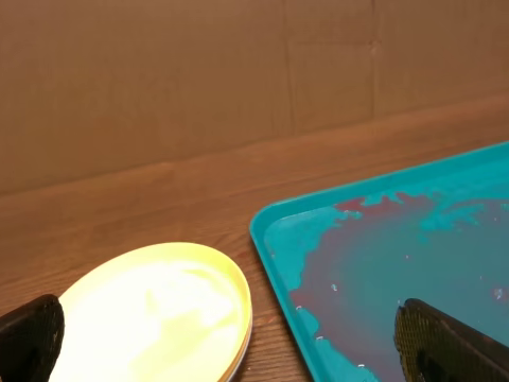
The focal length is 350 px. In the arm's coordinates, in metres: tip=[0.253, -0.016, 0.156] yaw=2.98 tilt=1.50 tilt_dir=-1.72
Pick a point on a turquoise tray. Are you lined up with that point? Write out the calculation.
Turquoise tray: at (442, 232)
Where the gripper would land if lowered straight down: below the picture
Offset right in the picture ~ 0.185 m
Offset up in the picture ~ 0.207 m
Picture right, in the arm's axes = (cos(yaw), sin(yaw)) = (cos(2.98), sin(2.98)) = (-0.987, 0.161)
Picture up, in the arm's axes = (-sin(yaw), cos(yaw)) = (-0.161, -0.987)
Move = offset right * picture right + offset up * picture up = 0.185 * (-0.987, 0.161) + 0.207 * (-0.161, -0.987) = (-0.216, -0.175) m
New position = tip + move = (0.253, -0.016) + (-0.216, -0.175) = (0.037, -0.191) m
Distance to move = sqrt((-0.216)**2 + (-0.175)**2) = 0.278 m
Lined up (within 0.02 m)? 0.278 >= 0.02, so no
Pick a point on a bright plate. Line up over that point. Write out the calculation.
Bright plate: at (159, 308)
Where the gripper would land if lowered straight down: below the picture
Offset right in the picture ~ -0.093 m
Offset up in the picture ~ 0.153 m
Picture right, in the arm's axes = (cos(yaw), sin(yaw)) = (cos(2.98), sin(2.98)) = (-0.987, 0.161)
Picture up, in the arm's axes = (-sin(yaw), cos(yaw)) = (-0.161, -0.987)
Move = offset right * picture right + offset up * picture up = -0.093 * (-0.987, 0.161) + 0.153 * (-0.161, -0.987) = (0.067, -0.166) m
New position = tip + move = (0.253, -0.016) + (0.067, -0.166) = (0.320, -0.182) m
Distance to move = sqrt(0.067**2 + (-0.166)**2) = 0.179 m
Already lined up (within 0.02 m)? 0.179 >= 0.02, so no
